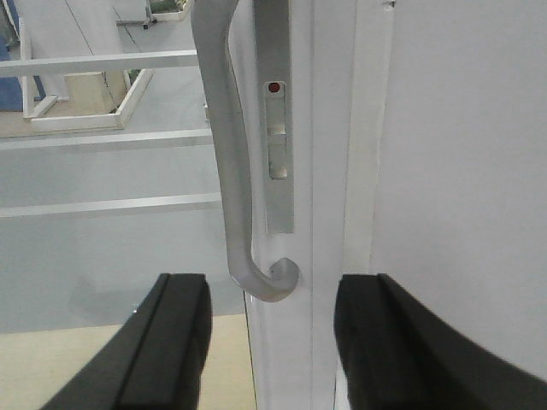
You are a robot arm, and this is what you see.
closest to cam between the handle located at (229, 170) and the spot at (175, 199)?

The handle located at (229, 170).

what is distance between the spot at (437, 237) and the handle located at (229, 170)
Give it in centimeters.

It comes to 24.4 cm.

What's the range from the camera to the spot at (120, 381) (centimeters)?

Roughly 7.4 cm from the viewpoint.

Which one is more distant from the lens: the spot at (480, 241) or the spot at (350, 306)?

Probably the spot at (480, 241).

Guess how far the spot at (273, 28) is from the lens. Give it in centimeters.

Close to 31.1 cm.

